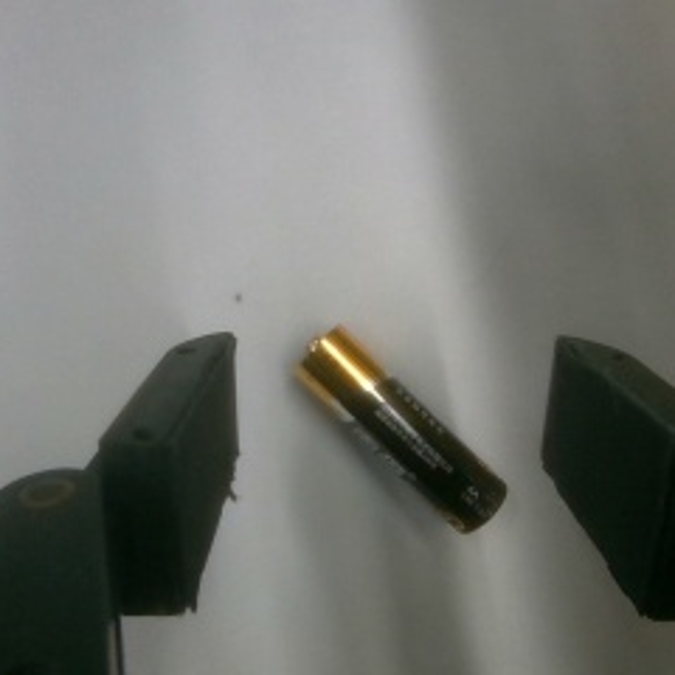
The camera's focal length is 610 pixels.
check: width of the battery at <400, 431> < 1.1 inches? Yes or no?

yes

